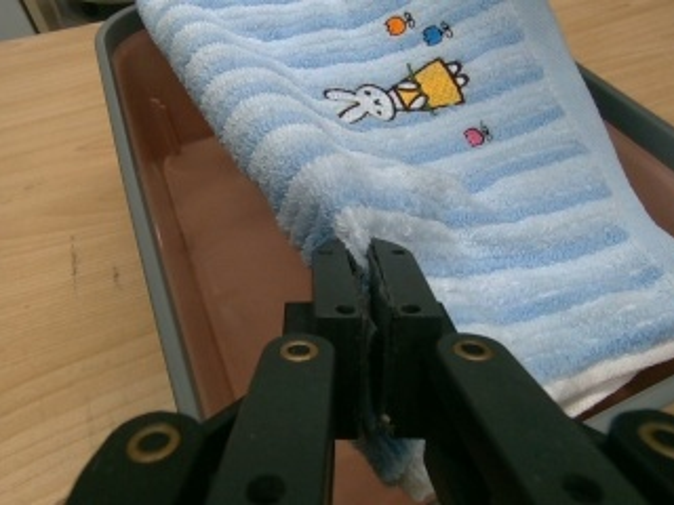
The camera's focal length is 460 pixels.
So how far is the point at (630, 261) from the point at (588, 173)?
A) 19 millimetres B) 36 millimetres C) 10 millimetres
B) 36 millimetres

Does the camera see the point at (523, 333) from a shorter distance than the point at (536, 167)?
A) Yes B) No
A) Yes

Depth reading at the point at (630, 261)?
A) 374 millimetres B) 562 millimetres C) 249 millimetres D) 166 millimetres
D) 166 millimetres

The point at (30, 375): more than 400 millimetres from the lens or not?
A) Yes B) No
B) No

